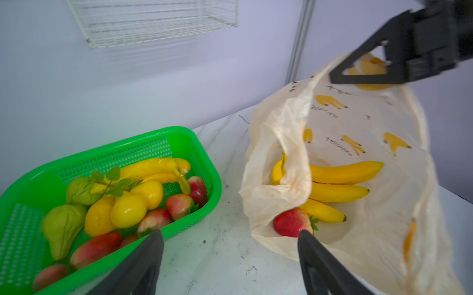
Q1. If the gripper swept sideways toward the red fruit at <290, 221>, which of its sides, right or left, would the gripper reach first, as seen from the camera?
A. right B. left
A1. B.

Q2. Which vertical rule-of-thirds line is the green perforated basket at <153, 135> farther from: left or right?
A. right B. left
A2. A.

